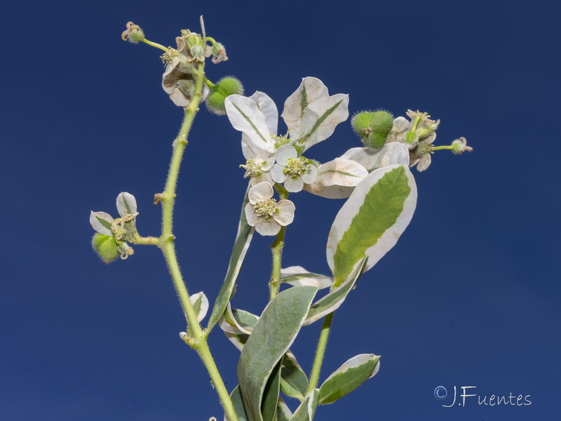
Range to the hairy green capsule at (372,127)?
156 millimeters
The variegated leaf at (372,219): less than 100 millimeters from camera?
No
Report the depth value at pixel (171,60).
159 millimeters
Judge whether pixel (225,91) lies more than 330 millimeters away from the camera.
No
Camera distance of pixel (339,272)?
158 millimeters
Taking depth into account, what's the distance between the hairy green capsule at (372,127) and the variegated leaf at (372,219)?
18 millimeters
What is the depth value of pixel (309,90)?
155 millimeters
